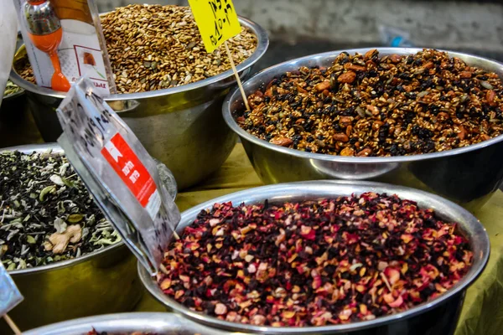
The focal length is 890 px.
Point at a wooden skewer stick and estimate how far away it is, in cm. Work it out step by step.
Position in the image: (236, 76)
Opposite edges: (225, 42), (249, 110)
Span in pixels = √((249 − 225)² + (110 − 42)²) = 72 px
Real span ≈ 10.0 cm
Distance from the camera = focal length × real span / span in pixels = 890 × 10.0 / 72 = 123.6 cm
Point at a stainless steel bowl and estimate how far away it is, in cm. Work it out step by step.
Position in the image: (166, 118)
Opposite edges: (33, 113), (221, 118)
Span in pixels = √((221 − 33)² + (118 − 113)²) = 188 px
Real span ≈ 26.1 cm
Distance from the camera = focal length × real span / span in pixels = 890 × 26.1 / 188 = 123.6 cm
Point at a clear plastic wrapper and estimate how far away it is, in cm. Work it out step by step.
Position in the image: (118, 173)
Opposite edges: (71, 90), (162, 255)
Span in pixels = √((162 − 71)² + (255 − 90)²) = 188 px
Real span ≈ 19.5 cm
Distance from the camera = focal length × real span / span in pixels = 890 × 19.5 / 188 = 92.3 cm
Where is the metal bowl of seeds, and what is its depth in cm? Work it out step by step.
Position in the image: (162, 85)
Opposite edges: (11, 73), (245, 78)
Span in pixels = √((245 − 11)² + (78 − 73)²) = 234 px
Real span ≈ 33.4 cm
Distance from the camera = focal length × real span / span in pixels = 890 × 33.4 / 234 = 127.0 cm
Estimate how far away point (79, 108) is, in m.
0.893
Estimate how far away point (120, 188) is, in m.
0.902
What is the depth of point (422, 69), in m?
1.216
